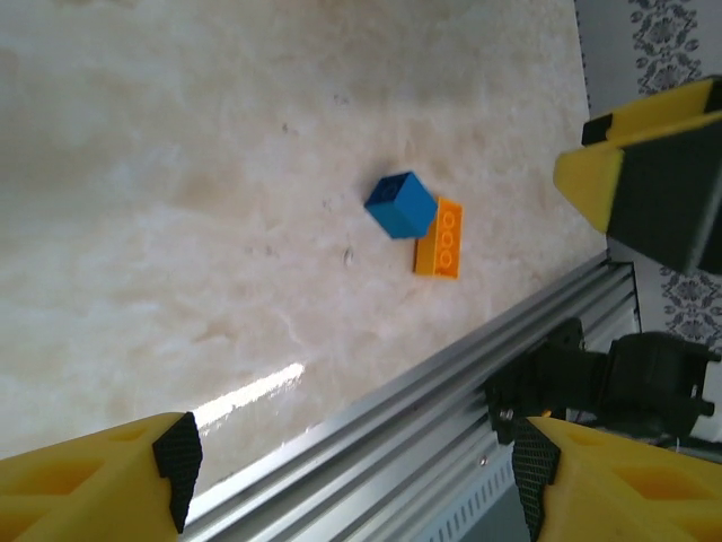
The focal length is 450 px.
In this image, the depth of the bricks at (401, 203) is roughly 31.2 centimeters.
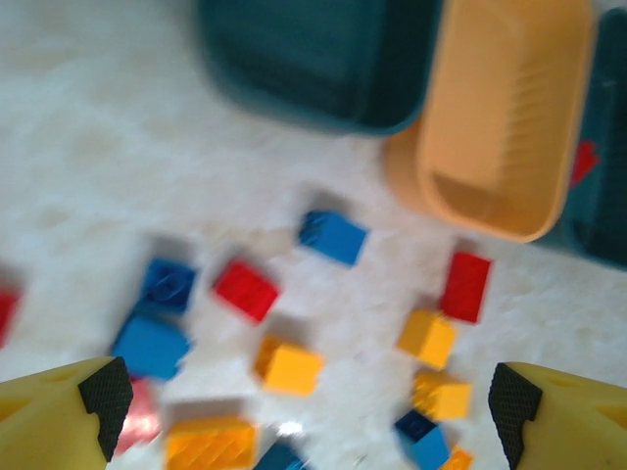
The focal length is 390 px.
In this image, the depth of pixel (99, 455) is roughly 8.3 centimeters.
